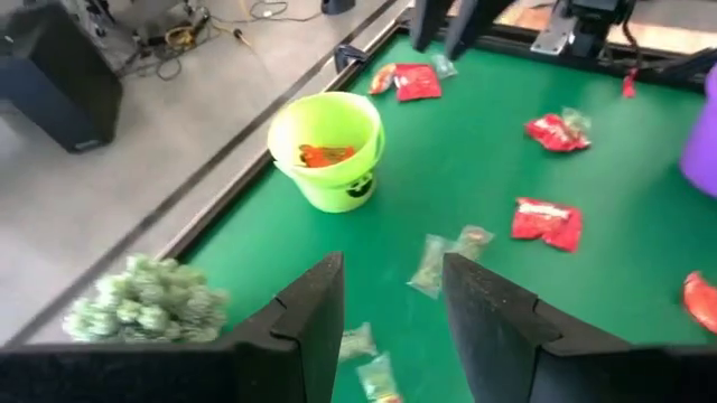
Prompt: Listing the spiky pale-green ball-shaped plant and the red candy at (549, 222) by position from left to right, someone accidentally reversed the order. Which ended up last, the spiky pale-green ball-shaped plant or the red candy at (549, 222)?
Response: The spiky pale-green ball-shaped plant.

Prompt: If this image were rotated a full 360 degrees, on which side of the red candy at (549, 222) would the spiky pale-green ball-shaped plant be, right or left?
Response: Left.

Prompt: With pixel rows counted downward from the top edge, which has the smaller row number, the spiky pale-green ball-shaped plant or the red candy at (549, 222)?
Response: The red candy.

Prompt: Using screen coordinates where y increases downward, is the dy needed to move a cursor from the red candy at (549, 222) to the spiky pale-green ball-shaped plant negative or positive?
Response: Positive.

